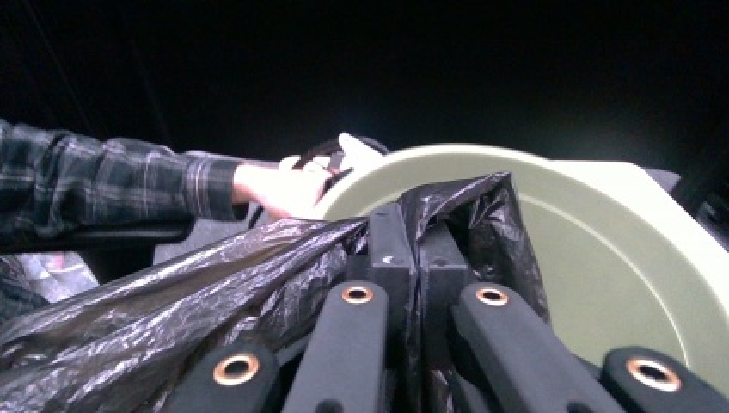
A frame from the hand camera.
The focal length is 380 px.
Does the camera see point (571, 121) at a greater distance than point (238, 52)?
Answer: yep
point (726, 138) further from lens than point (269, 172)
Answer: yep
Camera-to-point (535, 50) range? (in cm) Just the number.
Answer: 116
Is point (141, 157) farther from the camera than point (707, 167), or is it the other way around?
Answer: point (707, 167)
how far is point (535, 50) from point (707, 167) in real life
(in cm) Just the number.
Answer: 84
Please estimate how far point (141, 157) lies from point (238, 52). (in cm) Just the number.
Answer: 85
